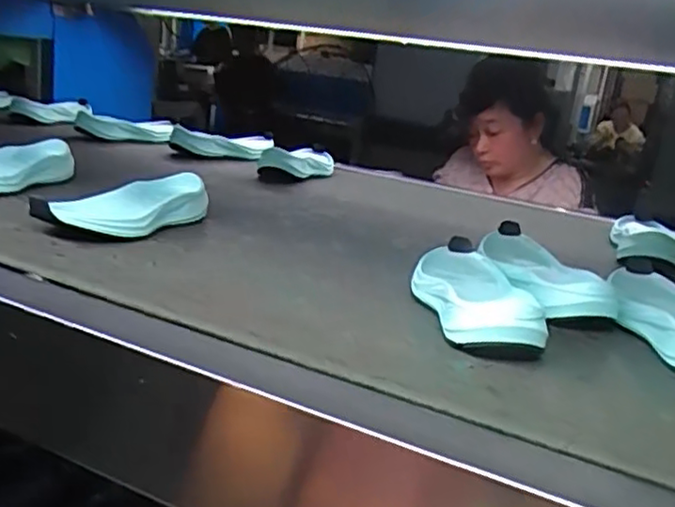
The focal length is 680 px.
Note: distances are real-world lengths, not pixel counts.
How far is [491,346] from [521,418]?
78mm

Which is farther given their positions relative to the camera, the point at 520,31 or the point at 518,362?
the point at 520,31

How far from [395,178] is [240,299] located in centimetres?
67.5

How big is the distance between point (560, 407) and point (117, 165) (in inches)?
35.28

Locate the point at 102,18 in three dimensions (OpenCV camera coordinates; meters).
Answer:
(-0.812, -0.812, 2.338)

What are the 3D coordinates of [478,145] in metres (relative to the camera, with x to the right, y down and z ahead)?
(0.300, -0.230, 1.440)

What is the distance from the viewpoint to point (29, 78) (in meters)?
1.787

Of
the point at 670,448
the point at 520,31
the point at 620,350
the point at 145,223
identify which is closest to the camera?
the point at 670,448

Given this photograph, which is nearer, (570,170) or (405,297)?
(405,297)

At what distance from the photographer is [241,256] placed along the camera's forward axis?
627mm

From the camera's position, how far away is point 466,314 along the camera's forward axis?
17.68 inches

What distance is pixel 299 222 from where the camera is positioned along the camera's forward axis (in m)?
0.754

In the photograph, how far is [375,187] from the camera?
42.98 inches

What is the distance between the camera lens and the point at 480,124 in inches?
55.46

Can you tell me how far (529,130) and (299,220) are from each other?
31.66 inches

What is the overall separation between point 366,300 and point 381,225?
0.270 m

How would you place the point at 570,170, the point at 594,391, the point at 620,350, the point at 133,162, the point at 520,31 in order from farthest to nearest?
the point at 570,170 > the point at 133,162 > the point at 520,31 > the point at 620,350 > the point at 594,391

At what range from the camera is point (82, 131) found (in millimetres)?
1212

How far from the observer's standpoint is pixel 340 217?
81.2cm

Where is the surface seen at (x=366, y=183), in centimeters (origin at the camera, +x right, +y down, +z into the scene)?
(4.7, -11.4, 109.8)

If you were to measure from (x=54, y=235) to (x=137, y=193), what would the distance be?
116 mm

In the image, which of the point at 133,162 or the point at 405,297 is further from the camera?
the point at 133,162

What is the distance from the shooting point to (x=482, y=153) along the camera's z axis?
1.448 m
